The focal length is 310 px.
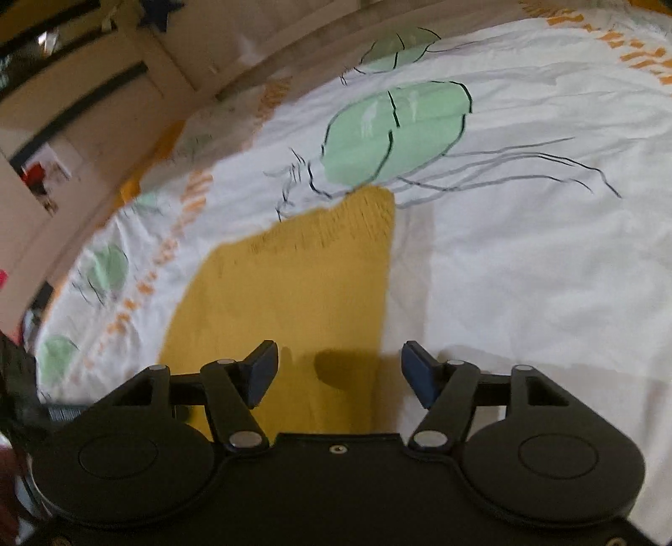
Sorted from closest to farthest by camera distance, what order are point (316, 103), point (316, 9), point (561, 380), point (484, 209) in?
point (561, 380)
point (484, 209)
point (316, 103)
point (316, 9)

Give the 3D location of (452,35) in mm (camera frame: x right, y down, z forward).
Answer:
(263, -562, 540)

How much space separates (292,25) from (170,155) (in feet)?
2.033

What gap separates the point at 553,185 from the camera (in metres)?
0.176

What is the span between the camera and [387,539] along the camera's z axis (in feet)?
0.110

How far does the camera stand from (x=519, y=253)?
0.536 feet

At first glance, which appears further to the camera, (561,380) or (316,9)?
(316,9)

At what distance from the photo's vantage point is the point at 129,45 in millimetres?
813

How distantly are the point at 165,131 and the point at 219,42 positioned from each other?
0.427 m

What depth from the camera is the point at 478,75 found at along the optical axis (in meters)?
0.329

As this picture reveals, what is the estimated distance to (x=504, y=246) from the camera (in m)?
0.173

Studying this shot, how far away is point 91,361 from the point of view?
13.41 inches

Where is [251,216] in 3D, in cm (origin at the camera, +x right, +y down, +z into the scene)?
(-12.0, -8.0, 40.9)

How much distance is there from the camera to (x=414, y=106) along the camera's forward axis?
0.349 metres

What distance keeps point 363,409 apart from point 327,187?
0.913 feet

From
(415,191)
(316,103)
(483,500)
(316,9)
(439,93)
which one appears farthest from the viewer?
(316,9)

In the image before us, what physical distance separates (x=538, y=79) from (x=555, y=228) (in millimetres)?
252

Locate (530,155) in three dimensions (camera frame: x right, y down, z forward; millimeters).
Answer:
(154, -98, 207)

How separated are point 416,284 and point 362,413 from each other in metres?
0.089

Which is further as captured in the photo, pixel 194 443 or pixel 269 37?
pixel 269 37

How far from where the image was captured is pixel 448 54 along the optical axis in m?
0.425

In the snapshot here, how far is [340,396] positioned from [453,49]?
64.8cm
